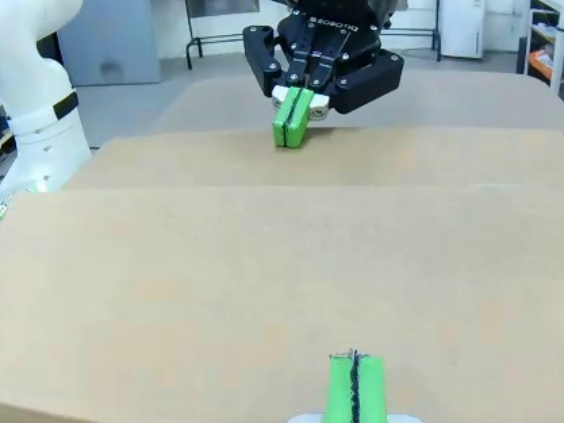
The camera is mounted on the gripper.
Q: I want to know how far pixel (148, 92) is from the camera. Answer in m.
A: About 3.560 m.
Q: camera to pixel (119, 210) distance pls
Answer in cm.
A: Roughly 22.5 cm from the viewpoint.
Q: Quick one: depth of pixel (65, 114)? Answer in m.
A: That's 0.669 m.
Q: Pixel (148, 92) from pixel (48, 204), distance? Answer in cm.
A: Estimated: 355.3 cm.
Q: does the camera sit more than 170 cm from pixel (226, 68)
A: Yes.
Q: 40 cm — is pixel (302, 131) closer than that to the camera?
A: Yes.
